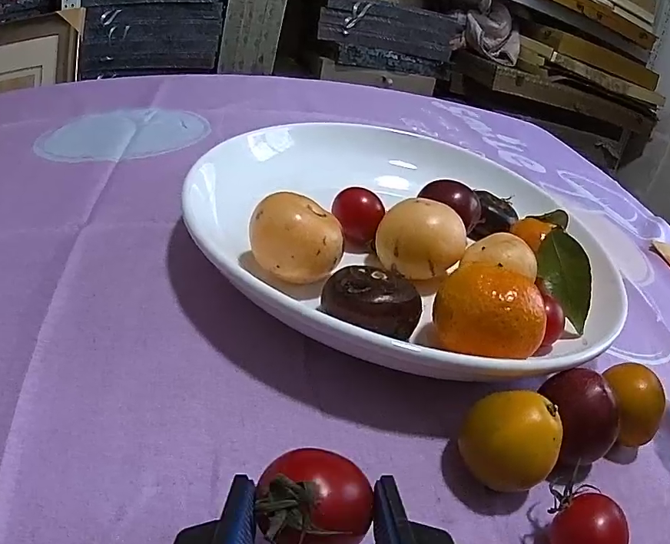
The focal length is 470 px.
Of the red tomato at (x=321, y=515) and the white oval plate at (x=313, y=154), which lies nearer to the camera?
It looks like the red tomato is nearer.

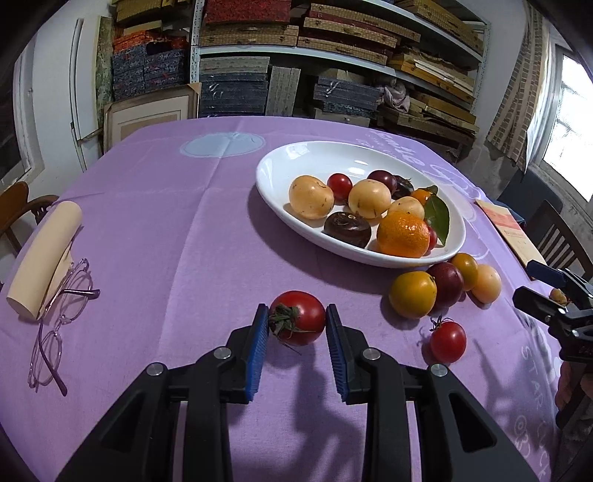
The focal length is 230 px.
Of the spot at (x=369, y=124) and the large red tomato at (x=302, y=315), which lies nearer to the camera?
It looks like the large red tomato at (x=302, y=315) is nearer.

